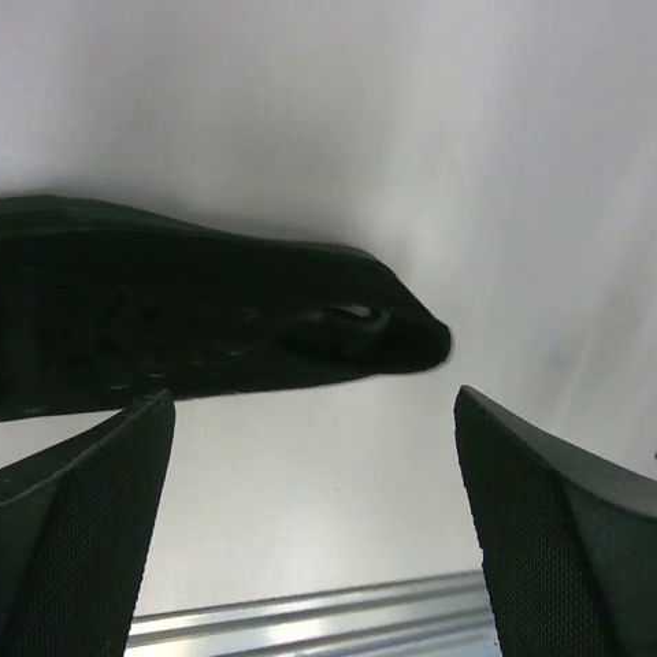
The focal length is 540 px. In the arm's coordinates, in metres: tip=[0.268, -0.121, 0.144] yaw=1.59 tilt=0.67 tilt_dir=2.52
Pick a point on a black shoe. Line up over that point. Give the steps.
Black shoe: at (44, 304)
Spot straight below the gripper: (216, 304)
Offset right in the picture ~ -0.066 m
Offset up in the picture ~ 0.009 m
Picture right, in the arm's axes = (cos(yaw), sin(yaw)) = (cos(1.59), sin(1.59)) = (-0.019, 1.000)
Picture up, in the arm's axes = (-sin(yaw), cos(yaw)) = (-1.000, -0.019)
Move = offset right * picture right + offset up * picture up = -0.066 * (-0.019, 1.000) + 0.009 * (-1.000, -0.019) = (-0.008, -0.066) m
Goal = tip + move = (0.268, -0.121) + (-0.008, -0.066) = (0.260, -0.187) m
Length of the move = sqrt((-0.008)**2 + (-0.066)**2) = 0.066 m
Lined up before moving (within 0.02 m)? 0.066 >= 0.02, so no
